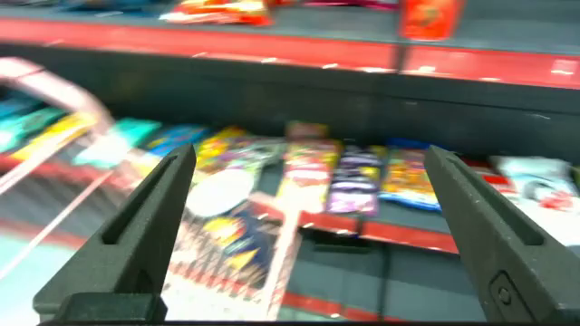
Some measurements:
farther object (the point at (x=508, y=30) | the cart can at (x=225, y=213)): point at (x=508, y=30)
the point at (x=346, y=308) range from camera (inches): 37
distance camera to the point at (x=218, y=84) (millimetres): 864
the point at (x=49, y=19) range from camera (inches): 21
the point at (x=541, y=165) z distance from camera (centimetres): 73
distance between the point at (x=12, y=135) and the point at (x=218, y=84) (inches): 26
